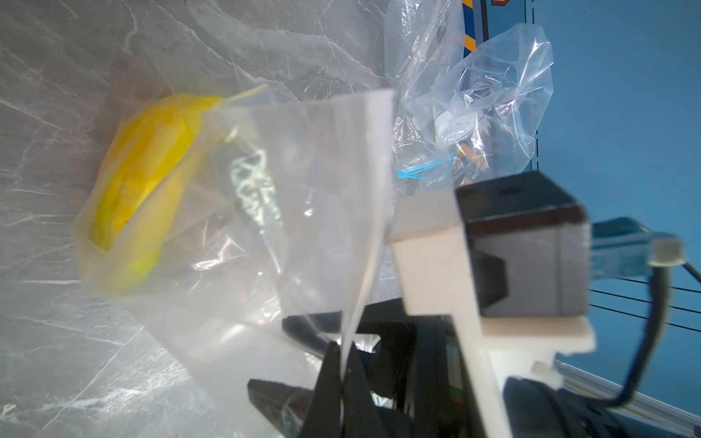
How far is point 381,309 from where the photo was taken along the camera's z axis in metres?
0.139

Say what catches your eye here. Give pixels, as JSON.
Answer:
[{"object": "zip-top bag", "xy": [303, 197]}]

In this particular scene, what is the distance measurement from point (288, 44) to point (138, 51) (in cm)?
16.0

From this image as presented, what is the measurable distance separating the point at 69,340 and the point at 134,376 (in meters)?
0.063

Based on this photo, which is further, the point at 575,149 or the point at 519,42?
the point at 575,149

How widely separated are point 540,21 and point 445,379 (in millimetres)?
619

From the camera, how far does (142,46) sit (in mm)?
225

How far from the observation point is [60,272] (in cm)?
20.1

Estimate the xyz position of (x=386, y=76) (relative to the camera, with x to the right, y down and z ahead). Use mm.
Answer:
(73, -220, 415)

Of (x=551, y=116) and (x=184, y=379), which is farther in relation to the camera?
(x=551, y=116)

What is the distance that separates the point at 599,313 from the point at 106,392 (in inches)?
33.03

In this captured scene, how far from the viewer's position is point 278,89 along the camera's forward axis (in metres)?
0.309

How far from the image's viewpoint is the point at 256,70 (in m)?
0.290

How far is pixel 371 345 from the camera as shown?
0.201m

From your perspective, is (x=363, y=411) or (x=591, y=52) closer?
(x=363, y=411)

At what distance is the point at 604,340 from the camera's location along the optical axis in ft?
1.790

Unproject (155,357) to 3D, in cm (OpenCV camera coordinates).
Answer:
(-18.8, 13.4, 24.6)

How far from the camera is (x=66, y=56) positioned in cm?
19.6
